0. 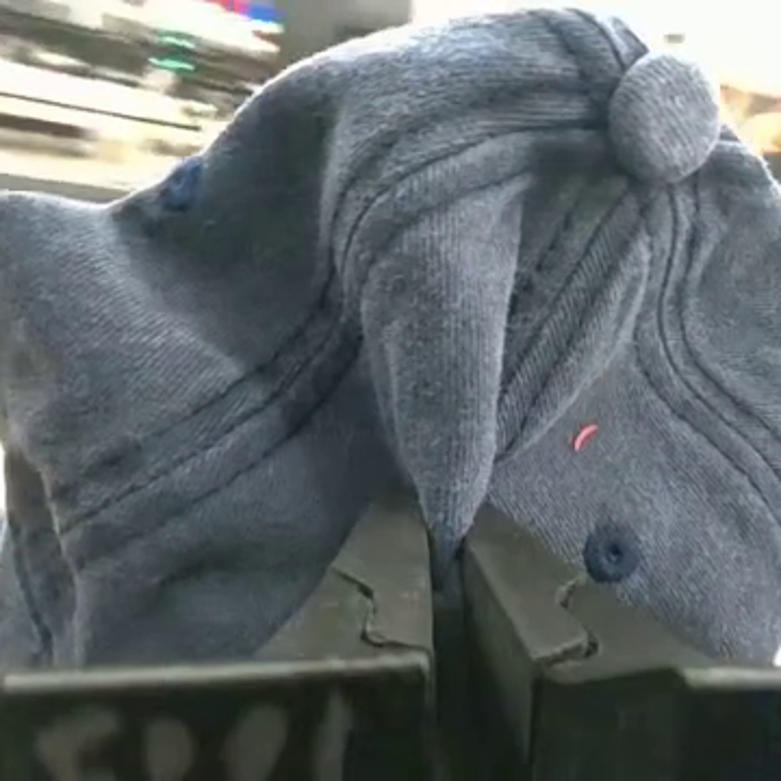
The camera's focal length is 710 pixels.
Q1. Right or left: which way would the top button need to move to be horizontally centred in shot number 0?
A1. Left

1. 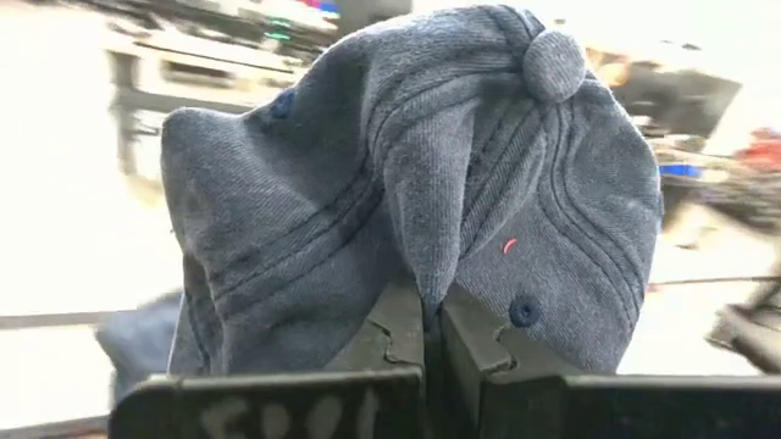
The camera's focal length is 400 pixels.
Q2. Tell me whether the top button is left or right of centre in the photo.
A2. Right

